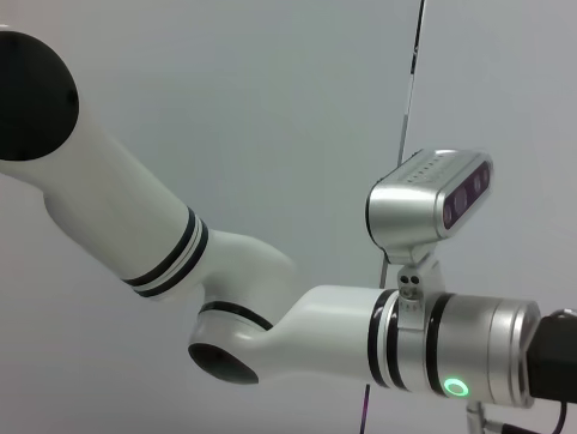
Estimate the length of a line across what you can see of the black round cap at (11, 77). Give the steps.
Physical size ~ 5.9 cm
Endpoints: (11, 31), (11, 160)
Size in the image = 160 - 31 = 129 px
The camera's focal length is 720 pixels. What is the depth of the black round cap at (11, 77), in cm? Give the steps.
Depth = focal length * physical size / size in the image = 720 * 5.9 / 129 = 32.9 cm
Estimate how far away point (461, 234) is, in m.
0.70
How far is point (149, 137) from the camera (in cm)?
71.2
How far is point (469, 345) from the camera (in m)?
0.38
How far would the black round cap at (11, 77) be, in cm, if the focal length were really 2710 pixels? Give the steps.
Depth = focal length * physical size / size in the image = 2710 * 5.9 / 129 = 123.9 cm
